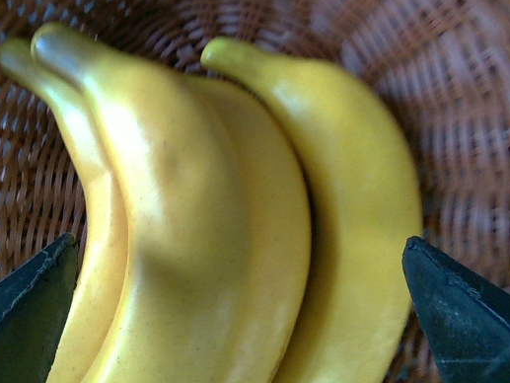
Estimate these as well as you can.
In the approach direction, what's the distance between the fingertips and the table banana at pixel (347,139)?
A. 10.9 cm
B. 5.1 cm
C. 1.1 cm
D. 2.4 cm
B
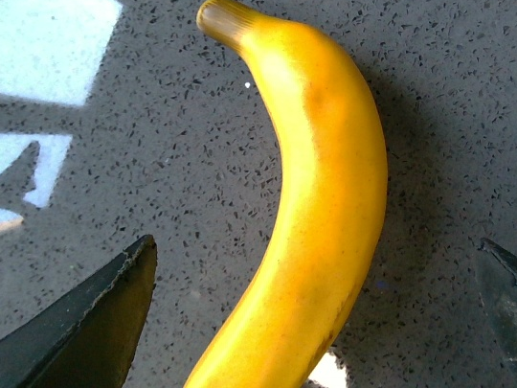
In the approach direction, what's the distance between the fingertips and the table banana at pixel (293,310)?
1.3 cm
